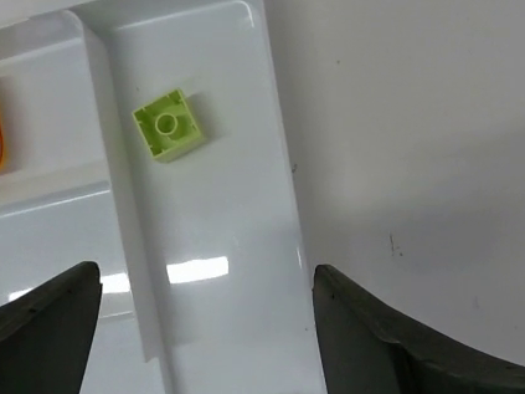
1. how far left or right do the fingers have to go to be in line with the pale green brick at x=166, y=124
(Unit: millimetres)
To line the gripper up with the pale green brick at x=166, y=124, it needs to move 28 millimetres left.
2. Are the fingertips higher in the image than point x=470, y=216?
No.
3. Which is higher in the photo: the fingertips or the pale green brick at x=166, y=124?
The pale green brick at x=166, y=124 is higher in the photo.
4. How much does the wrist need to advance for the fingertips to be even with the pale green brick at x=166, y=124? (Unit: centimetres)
Along where the gripper points, the separation between its tips and the pale green brick at x=166, y=124 is 14.4 centimetres.
